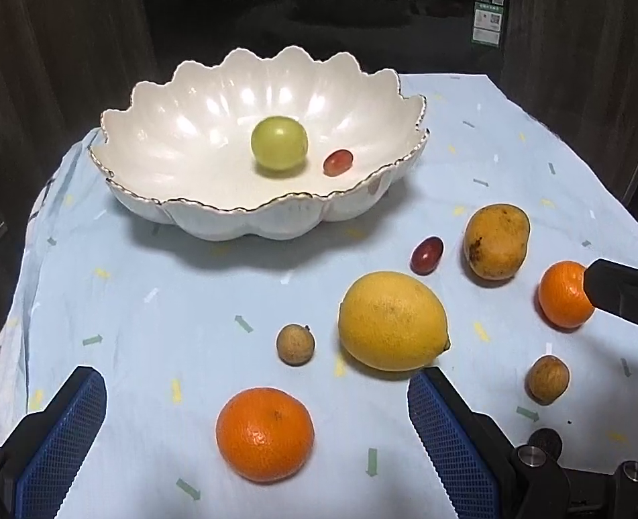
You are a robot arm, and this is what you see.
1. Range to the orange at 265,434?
16.9 cm.
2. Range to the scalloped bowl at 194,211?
23.3 cm.
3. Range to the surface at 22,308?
24.3 cm.
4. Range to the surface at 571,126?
57.4 cm.
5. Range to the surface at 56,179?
36.9 cm.
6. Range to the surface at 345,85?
40.4 cm.
